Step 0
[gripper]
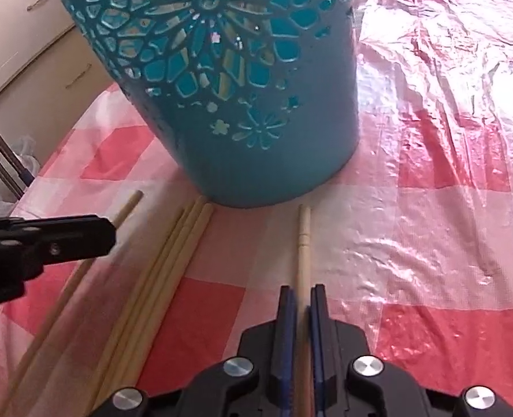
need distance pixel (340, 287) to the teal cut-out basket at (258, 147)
63 millimeters

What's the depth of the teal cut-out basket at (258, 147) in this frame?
141 millimeters

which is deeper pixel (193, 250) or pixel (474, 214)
Pixel (193, 250)

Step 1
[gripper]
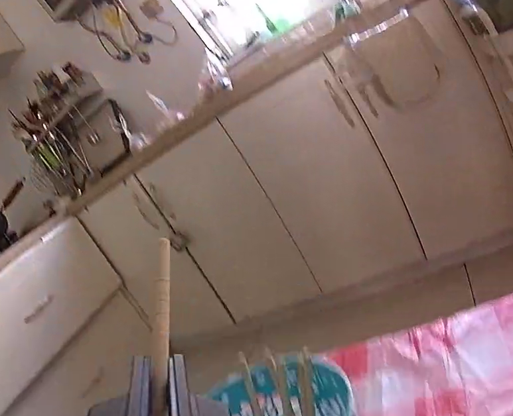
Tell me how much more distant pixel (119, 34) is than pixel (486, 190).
633 millimeters

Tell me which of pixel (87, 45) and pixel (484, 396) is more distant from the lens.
Pixel (87, 45)

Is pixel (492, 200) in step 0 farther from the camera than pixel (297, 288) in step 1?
No

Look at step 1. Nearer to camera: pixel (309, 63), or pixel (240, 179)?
Pixel (309, 63)

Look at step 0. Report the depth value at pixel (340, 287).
129 millimeters

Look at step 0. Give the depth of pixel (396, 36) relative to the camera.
236 millimeters

